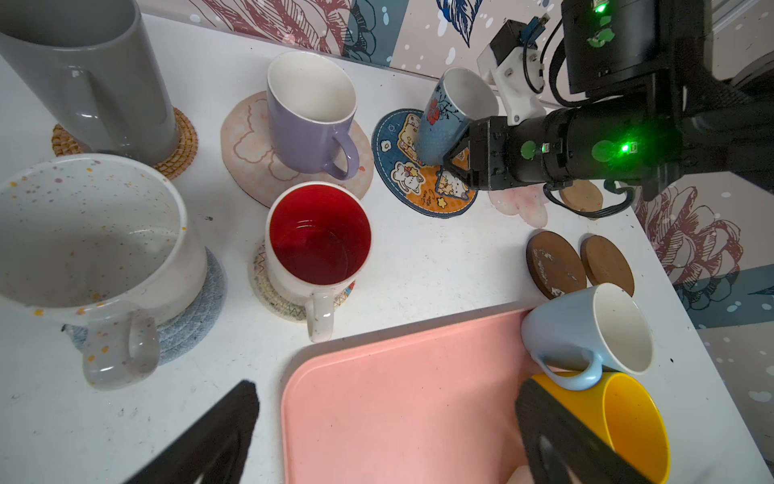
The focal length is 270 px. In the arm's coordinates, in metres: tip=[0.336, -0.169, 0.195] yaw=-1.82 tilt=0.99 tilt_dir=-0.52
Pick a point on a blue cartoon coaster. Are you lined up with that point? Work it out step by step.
Blue cartoon coaster: at (425, 187)
Going straight down, the gripper lands at: (309, 386)
Error right in the picture ≈ 0.132 m
Error up in the picture ≈ 0.236 m
Picture right, in the arm's axes = (cos(yaw), sin(yaw)) = (cos(-1.82), sin(-1.82)) = (-0.247, -0.969)
Picture up, in the arm's axes = (-sin(yaw), cos(yaw)) = (0.969, -0.247)
Move = error right * picture right + error up * picture up = 0.132 * (-0.247, -0.969) + 0.236 * (0.969, -0.247) = (0.196, -0.186) m
New position = tip + move = (0.336, -0.169) + (0.196, -0.186) = (0.532, -0.355) m
Distance to move = sqrt(0.196^2 + (-0.186)^2) = 0.270 m
Lined up (within 0.02 m)? 0.270 >= 0.02, so no
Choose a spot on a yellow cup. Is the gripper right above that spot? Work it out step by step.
Yellow cup: at (616, 409)
Going straight down, the gripper lands at: (309, 386)
Error right in the picture ≈ 0.299 m
Error up in the picture ≈ -0.020 m
Picture right, in the arm's axes = (cos(yaw), sin(yaw)) = (cos(-1.82), sin(-1.82)) = (-0.247, -0.969)
Picture up, in the arm's axes = (-sin(yaw), cos(yaw)) = (0.969, -0.247)
Move = error right * picture right + error up * picture up = 0.299 * (-0.247, -0.969) + (-0.020) * (0.969, -0.247) = (-0.093, -0.285) m
New position = tip + move = (0.336, -0.169) + (-0.093, -0.285) = (0.243, -0.454) m
Distance to move = sqrt((-0.093)^2 + (-0.285)^2) = 0.300 m
Lined up (within 0.02 m)? 0.300 >= 0.02, so no
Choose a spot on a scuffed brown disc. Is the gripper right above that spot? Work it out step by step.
Scuffed brown disc: at (554, 264)
Going straight down, the gripper lands at: (309, 386)
Error right in the picture ≈ 0.345 m
Error up in the picture ≈ 0.154 m
Picture right, in the arm's axes = (cos(yaw), sin(yaw)) = (cos(-1.82), sin(-1.82)) = (-0.247, -0.969)
Picture up, in the arm's axes = (-sin(yaw), cos(yaw)) = (0.969, -0.247)
Move = error right * picture right + error up * picture up = 0.345 * (-0.247, -0.969) + 0.154 * (0.969, -0.247) = (0.064, -0.372) m
New position = tip + move = (0.336, -0.169) + (0.064, -0.372) = (0.400, -0.541) m
Distance to move = sqrt(0.064^2 + (-0.372)^2) = 0.377 m
Lined up (within 0.02 m)? 0.377 >= 0.02, so no
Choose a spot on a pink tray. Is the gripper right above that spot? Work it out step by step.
Pink tray: at (399, 410)
Going straight down, the gripper lands at: (309, 386)
Error right in the picture ≈ 0.089 m
Error up in the picture ≈ -0.020 m
Picture right, in the arm's axes = (cos(yaw), sin(yaw)) = (cos(-1.82), sin(-1.82)) = (-0.247, -0.969)
Picture up, in the arm's axes = (-sin(yaw), cos(yaw)) = (0.969, -0.247)
Move = error right * picture right + error up * picture up = 0.089 * (-0.247, -0.969) + (-0.020) * (0.969, -0.247) = (-0.041, -0.081) m
New position = tip + move = (0.336, -0.169) + (-0.041, -0.081) = (0.295, -0.250) m
Distance to move = sqrt((-0.041)^2 + (-0.081)^2) = 0.091 m
Lined up (within 0.02 m)? 0.091 >= 0.02, so no
